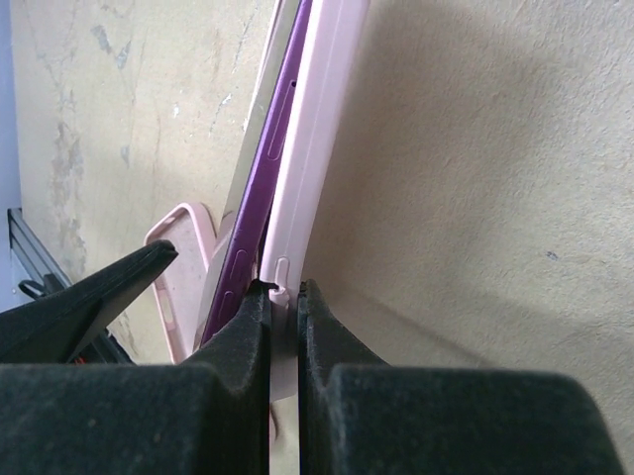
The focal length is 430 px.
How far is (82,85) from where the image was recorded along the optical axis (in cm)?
36.5

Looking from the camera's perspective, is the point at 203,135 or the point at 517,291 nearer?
the point at 517,291

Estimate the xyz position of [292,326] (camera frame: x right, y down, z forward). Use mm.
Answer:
(-6, 21, 100)

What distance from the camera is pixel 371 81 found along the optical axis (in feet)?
0.55

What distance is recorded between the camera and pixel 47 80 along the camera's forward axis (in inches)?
17.00

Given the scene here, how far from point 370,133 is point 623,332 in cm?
10.4

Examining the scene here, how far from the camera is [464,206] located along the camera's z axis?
5.85 inches

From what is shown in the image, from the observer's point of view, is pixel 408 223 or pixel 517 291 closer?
pixel 517 291

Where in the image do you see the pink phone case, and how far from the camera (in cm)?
(313, 148), 10.2 cm

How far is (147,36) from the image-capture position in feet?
0.91

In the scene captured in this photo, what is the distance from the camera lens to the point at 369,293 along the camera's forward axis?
18.0 cm

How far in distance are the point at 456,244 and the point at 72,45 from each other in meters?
0.39

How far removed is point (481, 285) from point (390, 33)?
96 millimetres

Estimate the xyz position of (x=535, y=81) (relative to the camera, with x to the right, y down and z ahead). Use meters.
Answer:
(0.063, -0.045, 0.129)

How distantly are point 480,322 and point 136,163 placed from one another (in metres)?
0.27

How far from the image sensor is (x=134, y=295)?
0.16 m

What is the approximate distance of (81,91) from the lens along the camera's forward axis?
0.37 meters

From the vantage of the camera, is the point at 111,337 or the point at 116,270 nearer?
the point at 116,270
